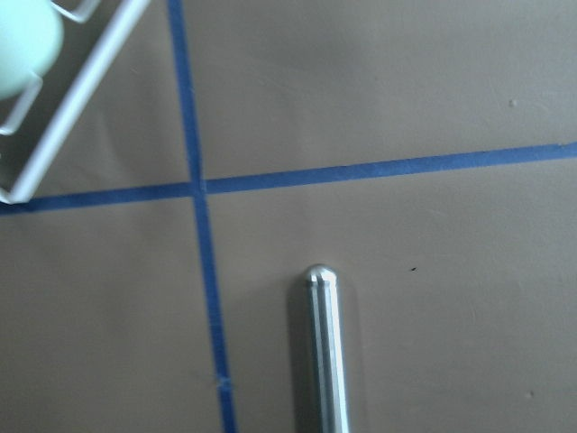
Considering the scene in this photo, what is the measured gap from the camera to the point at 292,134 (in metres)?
0.272

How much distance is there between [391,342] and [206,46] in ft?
0.750

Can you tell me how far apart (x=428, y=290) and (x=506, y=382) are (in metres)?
0.082

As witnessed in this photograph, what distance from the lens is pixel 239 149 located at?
0.275 meters

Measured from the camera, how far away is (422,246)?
273 mm

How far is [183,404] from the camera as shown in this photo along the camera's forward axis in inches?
11.45

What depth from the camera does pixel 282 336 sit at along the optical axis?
0.927 feet

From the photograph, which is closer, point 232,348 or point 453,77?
point 453,77

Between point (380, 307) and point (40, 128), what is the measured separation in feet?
0.838

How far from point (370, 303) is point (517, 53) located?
18.3 cm

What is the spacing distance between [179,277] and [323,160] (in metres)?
0.124

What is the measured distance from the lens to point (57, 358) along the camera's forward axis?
293 millimetres

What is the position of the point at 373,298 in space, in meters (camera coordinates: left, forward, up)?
(-0.056, 0.277, -0.052)

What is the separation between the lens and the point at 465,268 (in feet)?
0.895

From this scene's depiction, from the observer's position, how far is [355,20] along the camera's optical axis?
264mm

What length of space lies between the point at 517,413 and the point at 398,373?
0.083 meters

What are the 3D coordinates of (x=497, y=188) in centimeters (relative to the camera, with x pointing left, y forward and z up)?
(-13.3, 26.8, 2.0)

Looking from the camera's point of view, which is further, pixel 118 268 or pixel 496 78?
pixel 118 268

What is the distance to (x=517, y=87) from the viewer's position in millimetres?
262

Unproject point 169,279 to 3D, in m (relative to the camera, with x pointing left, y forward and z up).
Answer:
(0.081, 0.284, -0.041)
